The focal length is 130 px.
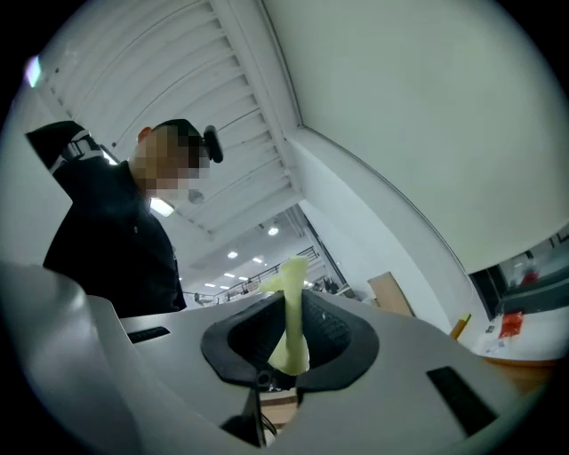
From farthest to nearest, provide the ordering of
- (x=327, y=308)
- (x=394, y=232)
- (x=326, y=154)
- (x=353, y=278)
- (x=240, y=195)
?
(x=240, y=195)
(x=353, y=278)
(x=326, y=154)
(x=394, y=232)
(x=327, y=308)

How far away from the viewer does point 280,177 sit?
2.170m

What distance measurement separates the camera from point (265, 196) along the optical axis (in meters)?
2.382

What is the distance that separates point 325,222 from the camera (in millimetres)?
1801

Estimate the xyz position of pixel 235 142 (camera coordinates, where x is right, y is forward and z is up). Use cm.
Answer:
(-69.7, 147.0, 105.7)

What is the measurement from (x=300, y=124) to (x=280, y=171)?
2.968 ft

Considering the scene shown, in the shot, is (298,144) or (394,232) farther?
(298,144)

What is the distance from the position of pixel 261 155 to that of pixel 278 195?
804 millimetres

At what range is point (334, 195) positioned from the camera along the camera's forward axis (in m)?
1.028

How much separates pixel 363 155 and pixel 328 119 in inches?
16.20

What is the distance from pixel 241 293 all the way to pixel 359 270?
501.8 cm

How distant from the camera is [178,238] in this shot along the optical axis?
201.5cm

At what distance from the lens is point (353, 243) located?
1178 millimetres

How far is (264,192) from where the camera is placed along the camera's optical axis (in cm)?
229.6

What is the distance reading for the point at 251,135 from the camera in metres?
1.476

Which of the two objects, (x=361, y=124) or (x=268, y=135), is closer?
(x=361, y=124)

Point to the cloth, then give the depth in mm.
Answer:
(291,321), 95 mm

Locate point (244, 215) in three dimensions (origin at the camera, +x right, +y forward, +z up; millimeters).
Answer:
(-853, 2450, 195)
